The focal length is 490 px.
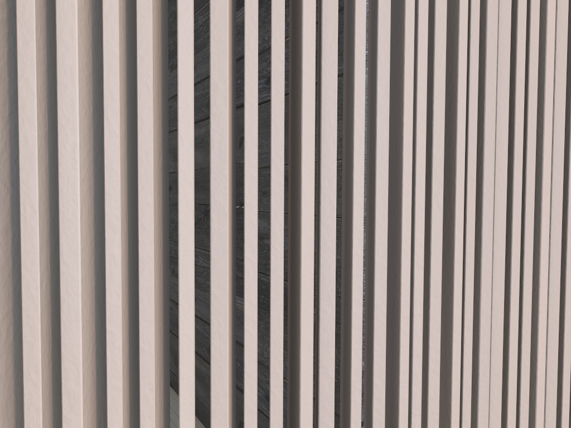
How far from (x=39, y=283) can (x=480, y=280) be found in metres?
0.48

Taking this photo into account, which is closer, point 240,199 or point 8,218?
point 8,218

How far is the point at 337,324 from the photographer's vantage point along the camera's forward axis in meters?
1.23

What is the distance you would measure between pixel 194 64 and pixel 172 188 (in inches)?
24.7

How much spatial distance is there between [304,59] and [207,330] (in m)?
1.72

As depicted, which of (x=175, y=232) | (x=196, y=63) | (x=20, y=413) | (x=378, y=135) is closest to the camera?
(x=20, y=413)

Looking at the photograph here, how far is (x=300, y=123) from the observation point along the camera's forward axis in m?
0.47

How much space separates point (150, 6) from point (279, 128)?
146 millimetres

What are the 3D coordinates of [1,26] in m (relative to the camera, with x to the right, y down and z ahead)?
(-0.21, -0.14, 0.36)

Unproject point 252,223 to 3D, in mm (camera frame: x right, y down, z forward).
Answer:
(-29, 8, 443)

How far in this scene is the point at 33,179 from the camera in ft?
1.16

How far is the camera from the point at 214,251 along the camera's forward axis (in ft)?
1.41

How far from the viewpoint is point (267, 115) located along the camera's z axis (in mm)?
1541

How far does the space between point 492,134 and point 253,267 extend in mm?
347

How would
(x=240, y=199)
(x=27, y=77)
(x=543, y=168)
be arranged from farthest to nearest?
(x=240, y=199) → (x=543, y=168) → (x=27, y=77)

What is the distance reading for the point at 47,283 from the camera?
0.38 meters

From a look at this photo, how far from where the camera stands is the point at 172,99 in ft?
7.87

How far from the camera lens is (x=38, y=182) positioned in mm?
355

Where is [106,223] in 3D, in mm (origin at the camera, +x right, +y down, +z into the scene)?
(-139, 7, 384)

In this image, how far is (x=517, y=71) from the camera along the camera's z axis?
2.03 feet

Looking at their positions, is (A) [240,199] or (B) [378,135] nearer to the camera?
(B) [378,135]

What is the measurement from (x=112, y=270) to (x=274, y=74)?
222 millimetres
